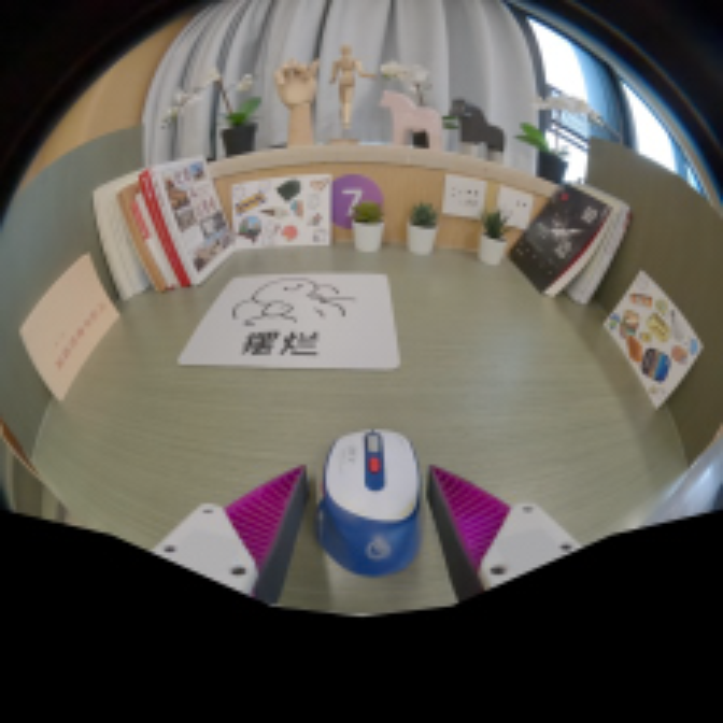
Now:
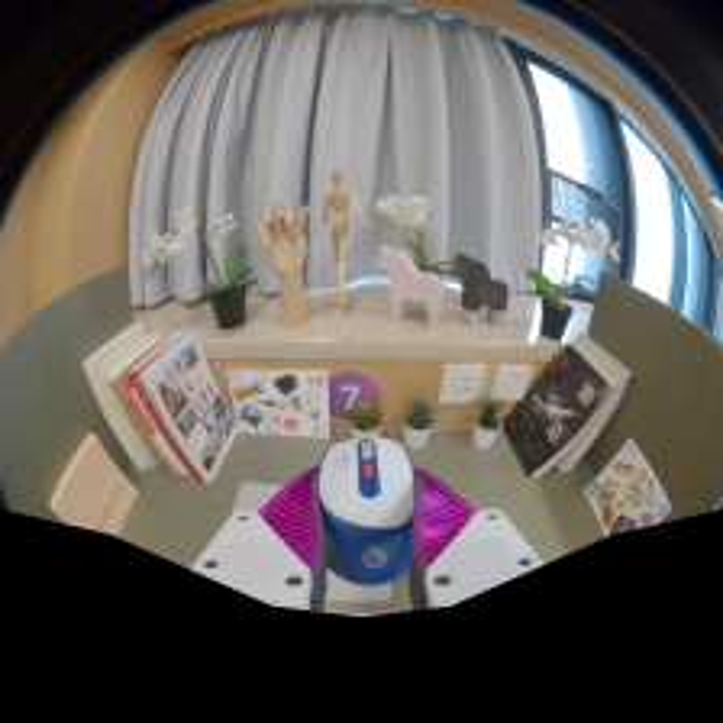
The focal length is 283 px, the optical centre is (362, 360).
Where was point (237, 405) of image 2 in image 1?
[236, 220]
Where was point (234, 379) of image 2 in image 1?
[236, 192]
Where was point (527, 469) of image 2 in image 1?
[540, 287]
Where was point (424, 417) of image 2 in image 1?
[427, 218]
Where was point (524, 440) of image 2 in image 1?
[533, 261]
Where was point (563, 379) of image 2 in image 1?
[564, 208]
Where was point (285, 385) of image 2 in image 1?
[288, 191]
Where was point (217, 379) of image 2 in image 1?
[220, 197]
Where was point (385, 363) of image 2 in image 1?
[388, 166]
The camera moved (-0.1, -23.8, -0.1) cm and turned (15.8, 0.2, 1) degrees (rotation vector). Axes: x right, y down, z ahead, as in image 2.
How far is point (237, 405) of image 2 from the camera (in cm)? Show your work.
Match in image 1: (236, 220)
Lens distortion: too large to triangulate
Depth by eye: about 55.7 cm
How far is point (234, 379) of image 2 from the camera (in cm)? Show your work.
Match in image 1: (236, 192)
Lens distortion: too large to triangulate
Depth by eye: about 53.8 cm
